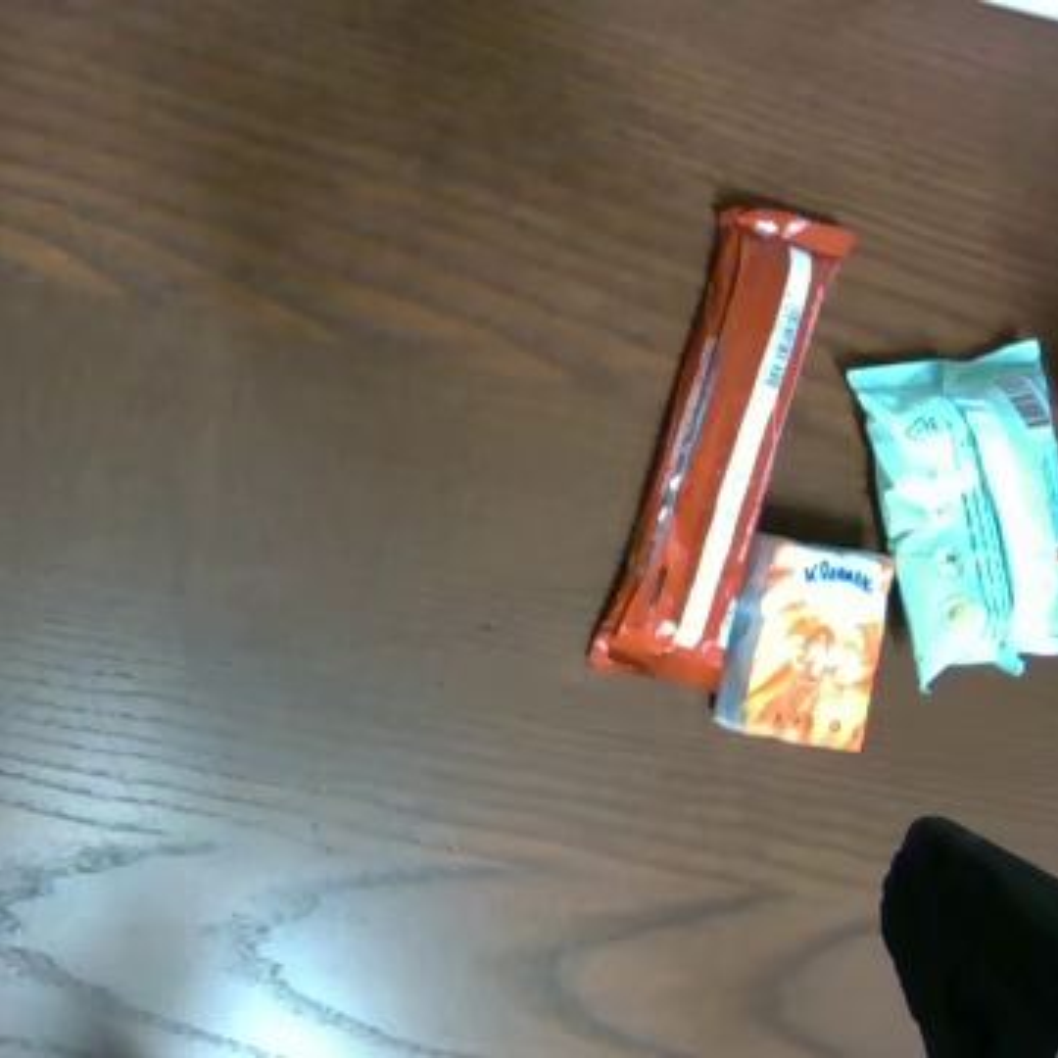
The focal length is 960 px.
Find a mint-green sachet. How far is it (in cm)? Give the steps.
Pixel: (959, 412)
Edge pixels: (943, 363), (1006, 668)
Span in pixels = √((1006 - 943)² + (668 - 363)²) = 311 px
Physical span ≈ 11.6 cm
Distance = focal length · physical span / span in pixels = 960 · 11.6 / 311 = 35.8 cm
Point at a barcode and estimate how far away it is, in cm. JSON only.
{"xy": [1018, 386], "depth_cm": 33.8}
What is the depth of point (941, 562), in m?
0.35
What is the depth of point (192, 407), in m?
0.33
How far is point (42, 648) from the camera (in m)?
0.32
